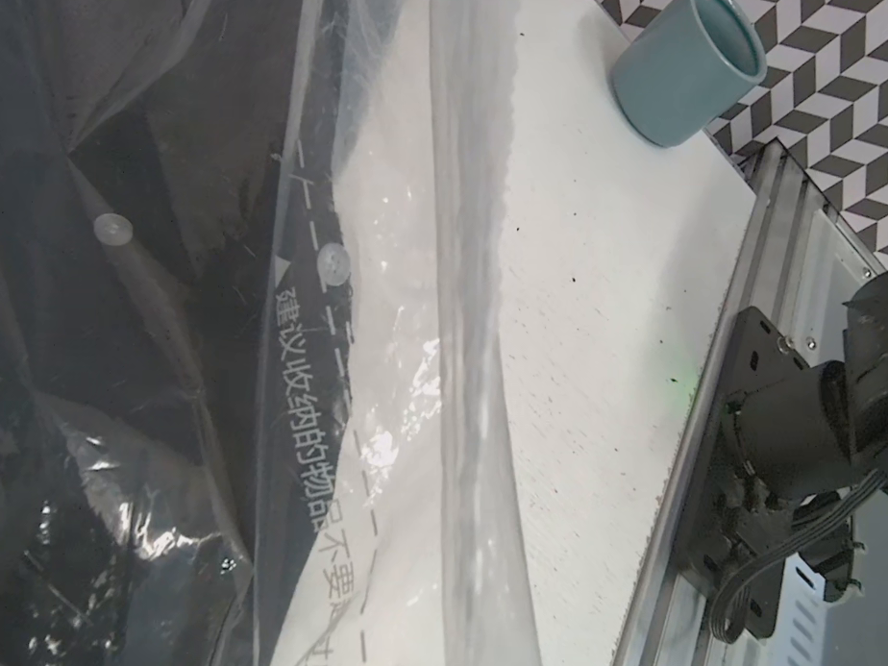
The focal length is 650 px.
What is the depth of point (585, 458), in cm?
32.7
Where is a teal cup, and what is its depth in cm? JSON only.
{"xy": [682, 67], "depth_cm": 41.5}
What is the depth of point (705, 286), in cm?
44.0
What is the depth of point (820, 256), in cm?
53.0
